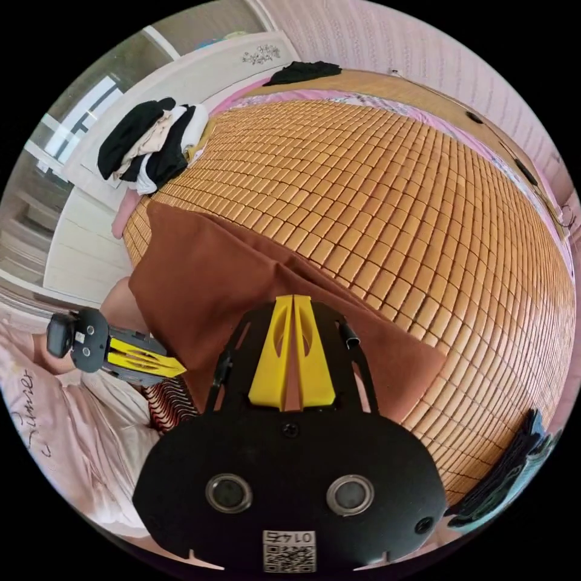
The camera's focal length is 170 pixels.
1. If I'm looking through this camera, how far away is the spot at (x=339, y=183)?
about 11 inches
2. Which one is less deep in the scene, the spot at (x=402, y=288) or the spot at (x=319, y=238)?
the spot at (x=402, y=288)
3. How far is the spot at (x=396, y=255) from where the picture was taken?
about 9 inches
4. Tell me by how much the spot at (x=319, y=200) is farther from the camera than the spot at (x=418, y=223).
about 2 inches
